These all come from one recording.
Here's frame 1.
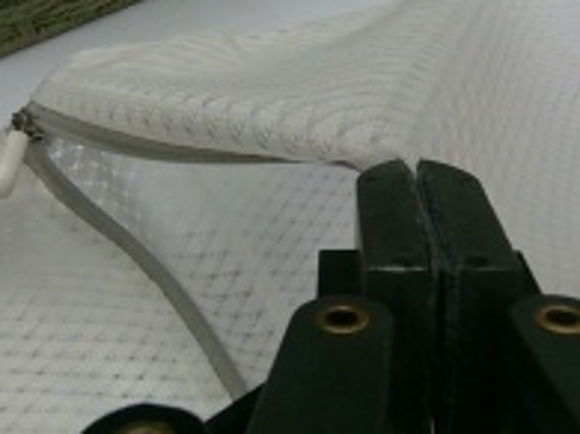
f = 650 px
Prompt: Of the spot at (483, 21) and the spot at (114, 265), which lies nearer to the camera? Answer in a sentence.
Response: That would be the spot at (114, 265).

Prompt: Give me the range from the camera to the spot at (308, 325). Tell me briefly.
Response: About 0.072m from the camera.

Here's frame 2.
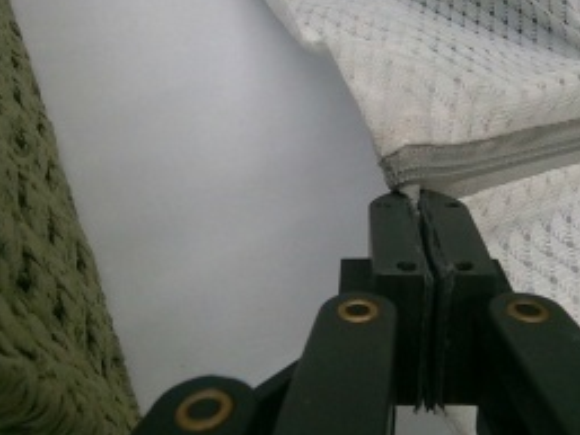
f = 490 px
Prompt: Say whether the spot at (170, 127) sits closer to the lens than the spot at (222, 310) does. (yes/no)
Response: No

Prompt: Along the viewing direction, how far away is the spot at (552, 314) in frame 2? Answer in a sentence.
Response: I'd say 0.066m.

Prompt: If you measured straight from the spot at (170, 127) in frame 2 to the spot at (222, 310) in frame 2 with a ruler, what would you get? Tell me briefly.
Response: About 0.080m apart.

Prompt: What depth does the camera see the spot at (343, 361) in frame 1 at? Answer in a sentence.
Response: That's 0.066m.

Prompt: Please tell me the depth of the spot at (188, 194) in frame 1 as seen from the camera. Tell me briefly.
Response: 0.246m, roughly.

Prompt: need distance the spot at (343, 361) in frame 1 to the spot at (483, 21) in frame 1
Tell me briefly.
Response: roughly 0.251m

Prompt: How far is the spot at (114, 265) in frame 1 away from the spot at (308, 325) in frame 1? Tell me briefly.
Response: 0.178m or so.

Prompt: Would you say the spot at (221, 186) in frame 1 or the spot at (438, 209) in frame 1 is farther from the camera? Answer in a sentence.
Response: The spot at (221, 186) in frame 1 sits farther back.

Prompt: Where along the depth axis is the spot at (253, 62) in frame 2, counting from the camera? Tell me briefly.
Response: Approximately 0.215m.

